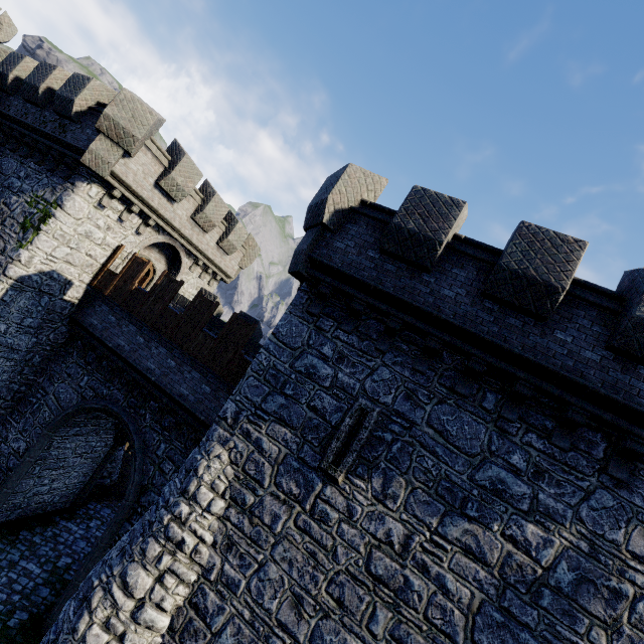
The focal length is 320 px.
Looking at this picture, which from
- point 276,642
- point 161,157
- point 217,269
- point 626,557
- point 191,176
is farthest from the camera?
point 217,269

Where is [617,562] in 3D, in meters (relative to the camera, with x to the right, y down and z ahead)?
(5.32, 4.34, 5.80)

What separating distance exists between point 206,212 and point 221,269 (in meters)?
4.32

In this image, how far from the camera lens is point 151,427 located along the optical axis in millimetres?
12203

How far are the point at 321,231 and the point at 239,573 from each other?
8288mm

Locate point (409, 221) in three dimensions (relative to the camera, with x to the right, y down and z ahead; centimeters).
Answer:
(207, -238, 765)

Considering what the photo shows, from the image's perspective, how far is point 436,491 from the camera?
22.1 ft

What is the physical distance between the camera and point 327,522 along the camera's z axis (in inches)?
276

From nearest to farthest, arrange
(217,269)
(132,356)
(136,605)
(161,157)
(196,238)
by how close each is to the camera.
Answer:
(136,605) → (132,356) → (161,157) → (196,238) → (217,269)

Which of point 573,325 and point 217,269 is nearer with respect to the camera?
point 573,325

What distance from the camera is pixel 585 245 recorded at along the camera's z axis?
21.7 ft

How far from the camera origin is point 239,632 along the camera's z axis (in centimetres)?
675

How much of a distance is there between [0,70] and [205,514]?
2066cm

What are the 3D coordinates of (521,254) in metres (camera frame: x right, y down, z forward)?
(4.24, -1.44, 6.84)

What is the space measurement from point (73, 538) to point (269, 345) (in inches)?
577

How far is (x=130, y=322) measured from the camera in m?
13.3

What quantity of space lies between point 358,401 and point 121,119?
1323 centimetres

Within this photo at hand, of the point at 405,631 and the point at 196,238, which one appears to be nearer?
the point at 405,631

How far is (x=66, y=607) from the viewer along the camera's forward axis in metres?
7.51

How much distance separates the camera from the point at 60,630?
7.09m

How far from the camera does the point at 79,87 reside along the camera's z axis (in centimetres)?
1252

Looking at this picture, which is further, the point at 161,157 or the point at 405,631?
the point at 161,157

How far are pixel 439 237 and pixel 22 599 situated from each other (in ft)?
58.7
